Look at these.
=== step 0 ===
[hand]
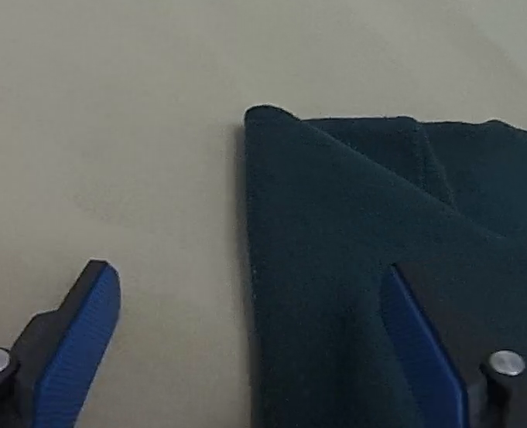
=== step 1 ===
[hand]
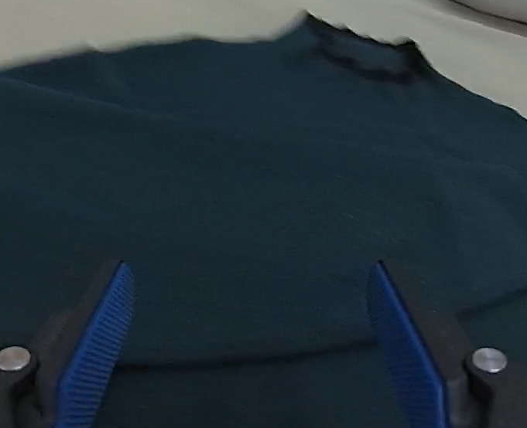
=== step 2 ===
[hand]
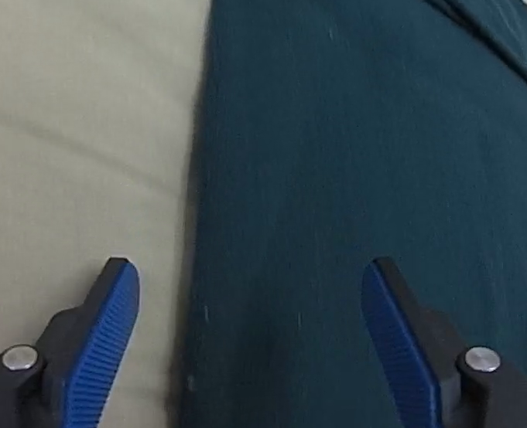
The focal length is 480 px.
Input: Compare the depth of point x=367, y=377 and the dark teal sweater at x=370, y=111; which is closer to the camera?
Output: Point x=367, y=377
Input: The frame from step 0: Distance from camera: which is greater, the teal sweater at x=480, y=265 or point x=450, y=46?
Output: Point x=450, y=46
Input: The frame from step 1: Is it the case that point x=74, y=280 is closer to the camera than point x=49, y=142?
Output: Yep
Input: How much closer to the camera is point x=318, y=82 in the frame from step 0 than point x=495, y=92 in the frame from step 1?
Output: 20.0 centimeters
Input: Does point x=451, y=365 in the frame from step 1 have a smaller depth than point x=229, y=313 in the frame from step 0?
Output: Yep
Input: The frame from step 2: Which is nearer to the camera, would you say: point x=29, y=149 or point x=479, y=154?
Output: Point x=29, y=149
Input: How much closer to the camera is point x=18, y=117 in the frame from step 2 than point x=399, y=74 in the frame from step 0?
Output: 11.4 centimeters
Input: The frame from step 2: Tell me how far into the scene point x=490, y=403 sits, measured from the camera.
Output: 6.9 centimeters
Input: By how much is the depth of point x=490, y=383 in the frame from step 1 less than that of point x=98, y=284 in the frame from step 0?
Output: 3.5 centimeters
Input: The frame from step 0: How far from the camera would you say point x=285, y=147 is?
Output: 16.5 centimeters
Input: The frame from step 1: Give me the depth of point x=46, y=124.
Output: 21.5 centimeters
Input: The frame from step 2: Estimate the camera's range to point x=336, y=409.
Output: 15.9 centimeters
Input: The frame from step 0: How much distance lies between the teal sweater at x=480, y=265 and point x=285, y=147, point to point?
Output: 9.1 centimeters
